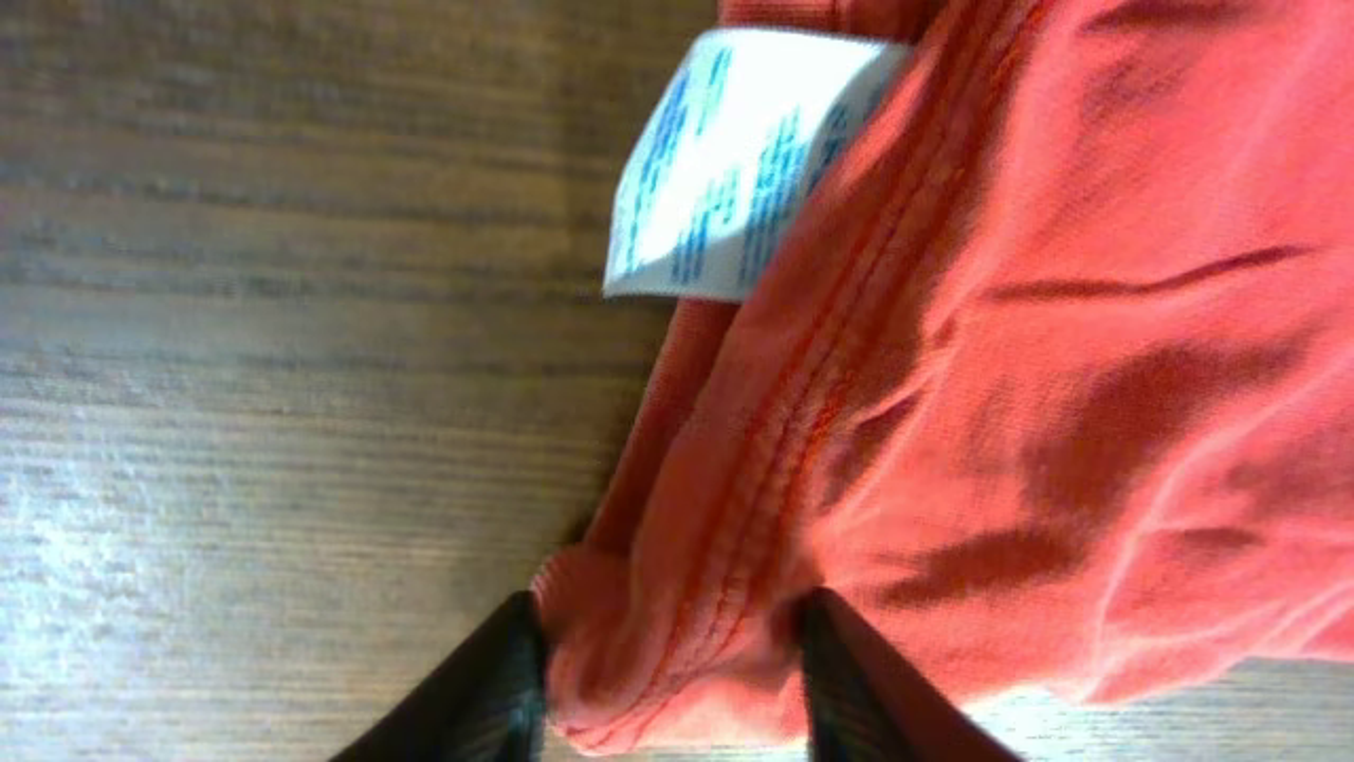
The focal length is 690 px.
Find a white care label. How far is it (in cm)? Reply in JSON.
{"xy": [773, 94], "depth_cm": 8.0}
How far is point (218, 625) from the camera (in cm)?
10.5
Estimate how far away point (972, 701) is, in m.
0.118
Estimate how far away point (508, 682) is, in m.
0.076
